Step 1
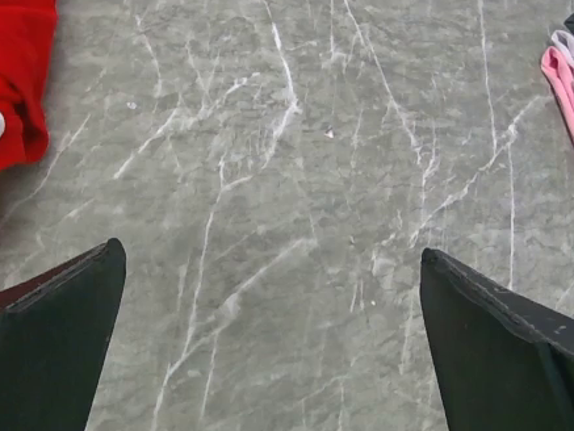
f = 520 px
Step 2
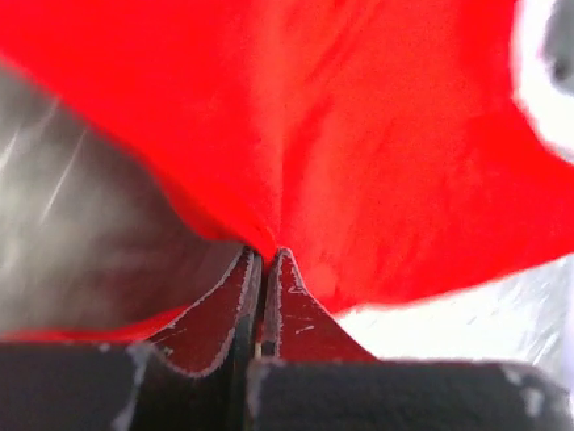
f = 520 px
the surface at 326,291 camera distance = 37cm.
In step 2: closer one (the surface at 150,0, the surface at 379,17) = The surface at 150,0.
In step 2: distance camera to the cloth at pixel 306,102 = 35cm.
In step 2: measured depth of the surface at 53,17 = 25cm.
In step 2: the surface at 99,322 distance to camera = 29cm.
